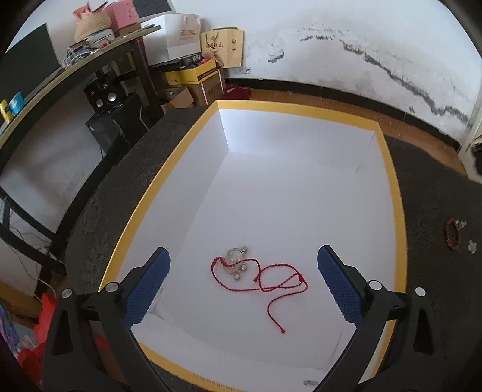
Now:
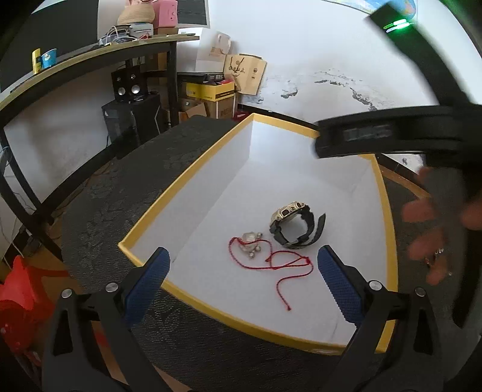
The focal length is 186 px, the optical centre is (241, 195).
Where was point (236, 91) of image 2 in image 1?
[218, 67]
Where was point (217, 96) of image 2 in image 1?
[199, 78]
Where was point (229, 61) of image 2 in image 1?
[205, 39]
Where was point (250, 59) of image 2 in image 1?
[226, 32]
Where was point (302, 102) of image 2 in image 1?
[291, 63]
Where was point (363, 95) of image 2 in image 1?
[355, 45]
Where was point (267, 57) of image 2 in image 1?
[242, 26]
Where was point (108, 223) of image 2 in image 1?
[101, 258]
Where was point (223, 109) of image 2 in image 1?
[210, 88]
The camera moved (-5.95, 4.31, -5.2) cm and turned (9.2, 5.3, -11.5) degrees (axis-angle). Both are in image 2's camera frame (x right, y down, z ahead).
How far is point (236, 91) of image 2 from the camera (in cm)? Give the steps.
In image 1: (218, 67)
Lens distortion: too large to triangulate
Estimated depth ~ 131.3 cm
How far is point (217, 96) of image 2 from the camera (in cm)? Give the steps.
In image 1: (199, 78)
Lens distortion: too large to triangulate
Estimated depth ~ 112.9 cm
